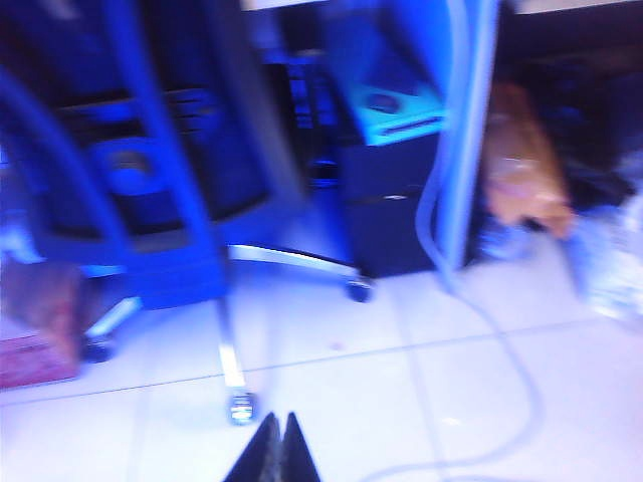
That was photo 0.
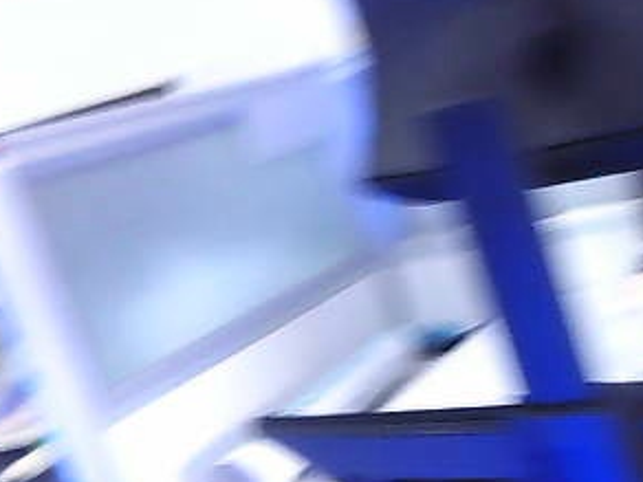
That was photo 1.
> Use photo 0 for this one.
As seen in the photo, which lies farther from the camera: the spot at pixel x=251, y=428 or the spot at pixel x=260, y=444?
spot at pixel x=251, y=428
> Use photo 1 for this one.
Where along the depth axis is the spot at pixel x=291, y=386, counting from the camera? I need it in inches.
52.9
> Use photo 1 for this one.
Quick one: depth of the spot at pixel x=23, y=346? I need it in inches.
42.6
